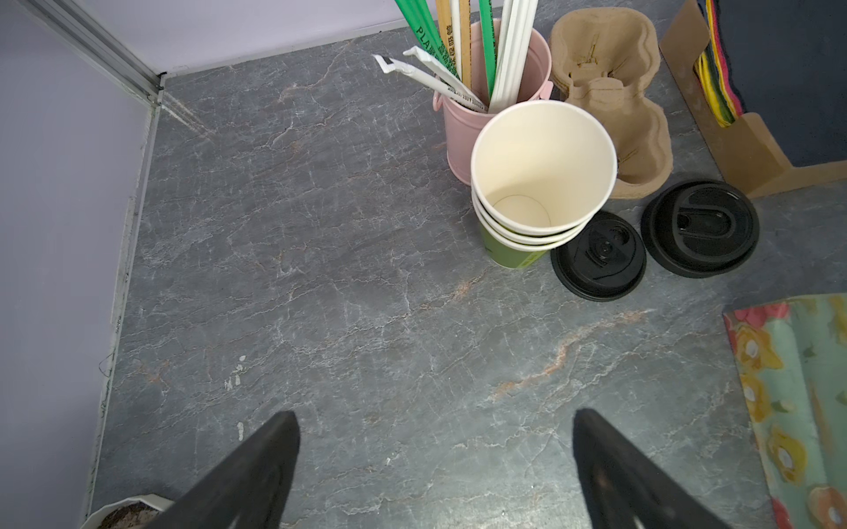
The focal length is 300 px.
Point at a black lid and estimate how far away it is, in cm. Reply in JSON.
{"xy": [601, 263], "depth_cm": 28.9}
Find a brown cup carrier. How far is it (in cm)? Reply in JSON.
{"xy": [604, 45], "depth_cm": 34.2}
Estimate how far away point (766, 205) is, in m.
0.30
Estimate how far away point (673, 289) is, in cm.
29.4
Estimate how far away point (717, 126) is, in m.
0.31
